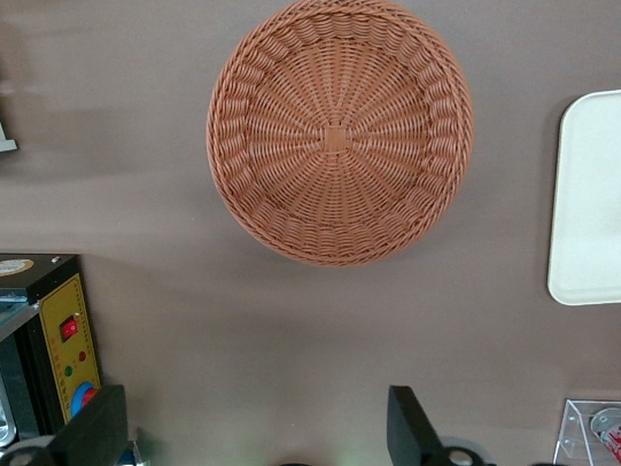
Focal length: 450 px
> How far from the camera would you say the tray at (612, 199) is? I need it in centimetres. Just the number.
55.8
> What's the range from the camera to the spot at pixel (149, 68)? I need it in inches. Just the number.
21.2
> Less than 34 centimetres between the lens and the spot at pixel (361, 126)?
no
